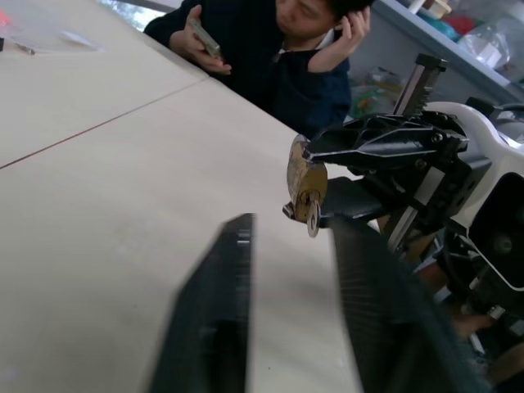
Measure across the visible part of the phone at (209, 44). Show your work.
Physical size ≈ 8.7 cm
Edge pixels: (189, 22), (223, 59)
Size in pixels = √((223 - 189)² + (59 - 22)²) = 50 px
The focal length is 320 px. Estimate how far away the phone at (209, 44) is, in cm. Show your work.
Depth = focal length × physical size / size in pixels = 320 × 8.7 / 50 = 55.7 cm
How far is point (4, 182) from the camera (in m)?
0.20
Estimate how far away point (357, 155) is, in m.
0.11
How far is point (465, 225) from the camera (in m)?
0.15
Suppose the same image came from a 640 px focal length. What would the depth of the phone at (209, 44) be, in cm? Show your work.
Depth = focal length × physical size / size in pixels = 640 × 8.7 / 50 = 111.4 cm
